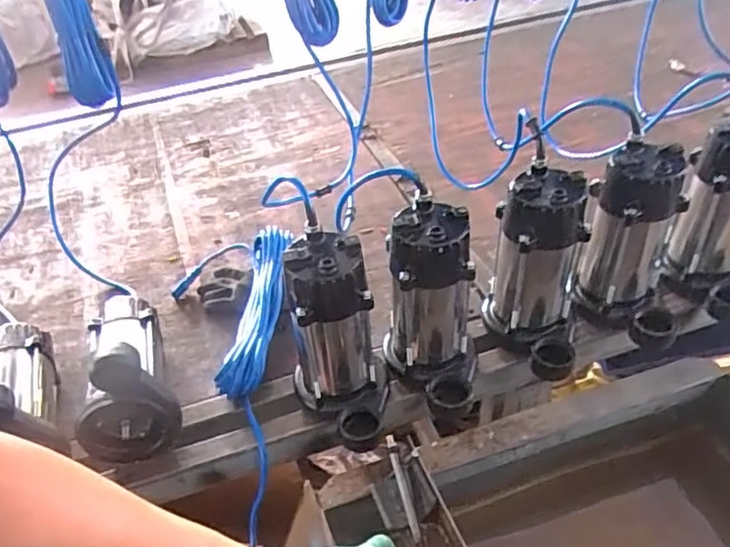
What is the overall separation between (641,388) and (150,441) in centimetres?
61.1

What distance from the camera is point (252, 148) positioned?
130.9 centimetres

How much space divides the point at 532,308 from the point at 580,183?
0.170 meters

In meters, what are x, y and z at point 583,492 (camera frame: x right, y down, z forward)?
(0.300, 0.302, 0.834)

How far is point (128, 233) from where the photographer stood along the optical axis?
111.3 centimetres

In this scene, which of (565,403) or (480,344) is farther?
(480,344)

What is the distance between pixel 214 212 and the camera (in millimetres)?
1159

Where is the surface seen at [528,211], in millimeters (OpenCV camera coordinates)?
(186, -68, 723)

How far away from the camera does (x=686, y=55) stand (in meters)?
1.481

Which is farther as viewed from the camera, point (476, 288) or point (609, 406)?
point (476, 288)

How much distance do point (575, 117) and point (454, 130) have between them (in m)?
0.235

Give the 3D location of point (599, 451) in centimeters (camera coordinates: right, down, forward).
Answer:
(31.0, 23.7, 81.0)

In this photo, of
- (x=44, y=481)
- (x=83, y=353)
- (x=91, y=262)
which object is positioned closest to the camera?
(x=44, y=481)

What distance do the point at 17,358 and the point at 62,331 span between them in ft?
0.465

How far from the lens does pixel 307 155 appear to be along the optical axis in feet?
4.161

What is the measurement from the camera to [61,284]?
1009 millimetres

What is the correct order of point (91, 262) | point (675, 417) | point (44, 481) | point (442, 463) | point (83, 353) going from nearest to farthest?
point (44, 481) < point (442, 463) < point (675, 417) < point (83, 353) < point (91, 262)

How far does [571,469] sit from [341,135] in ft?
2.610

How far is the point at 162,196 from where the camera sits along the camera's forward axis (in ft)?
3.916

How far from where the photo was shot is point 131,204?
1.174 metres

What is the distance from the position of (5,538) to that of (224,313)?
0.579m

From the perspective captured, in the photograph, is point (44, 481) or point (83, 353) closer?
point (44, 481)

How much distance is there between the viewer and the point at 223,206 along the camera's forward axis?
116.8cm
